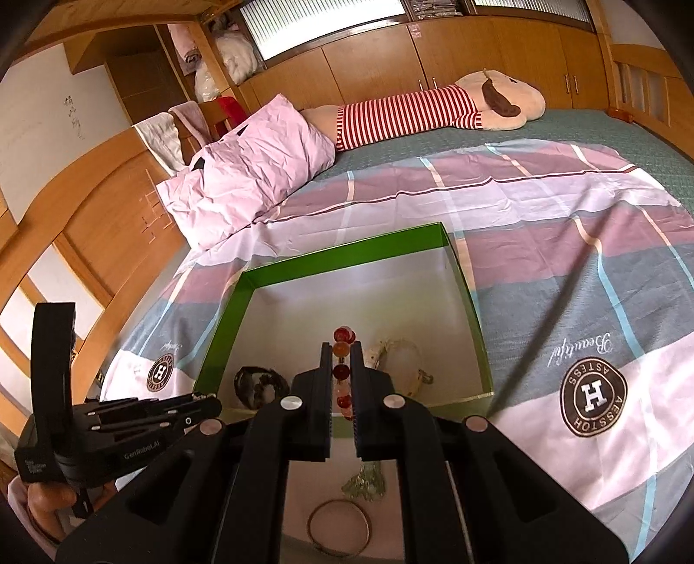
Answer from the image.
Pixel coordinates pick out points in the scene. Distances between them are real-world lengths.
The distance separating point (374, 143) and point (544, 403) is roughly 95.5 centimeters.
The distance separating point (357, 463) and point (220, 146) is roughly 82.2 centimeters.
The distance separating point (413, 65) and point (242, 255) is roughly 104.3 centimeters.
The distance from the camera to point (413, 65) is 82.8 centimeters.
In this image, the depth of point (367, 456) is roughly 6.5 centimeters.
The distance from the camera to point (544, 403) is 17.0 centimeters.
